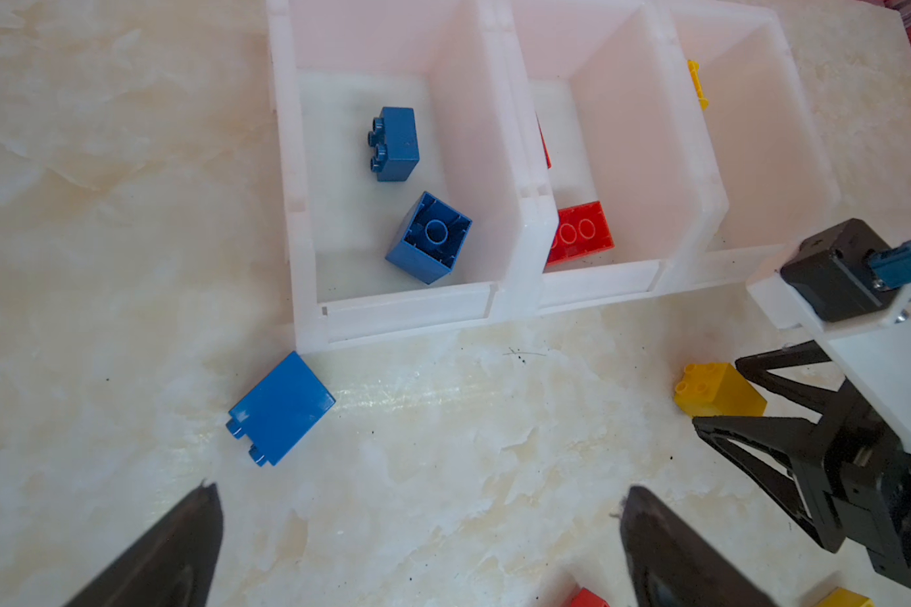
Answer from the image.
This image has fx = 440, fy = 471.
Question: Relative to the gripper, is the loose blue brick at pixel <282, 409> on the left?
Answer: Yes.

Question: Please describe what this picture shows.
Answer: The picture shows a black robotic gripper beside a yellow toy brick, with other toy bricks in blue, red and yellow lying on a pale surface and inside white compartments.

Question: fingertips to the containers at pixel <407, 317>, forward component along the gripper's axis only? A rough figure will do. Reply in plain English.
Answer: Around 133 mm forward.

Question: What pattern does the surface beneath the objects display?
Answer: A mottled, marble-like pattern

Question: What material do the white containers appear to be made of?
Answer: The white containers appear to be made of plastic.

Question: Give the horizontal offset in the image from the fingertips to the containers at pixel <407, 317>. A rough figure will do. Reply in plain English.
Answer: Estimate: 4 mm left.

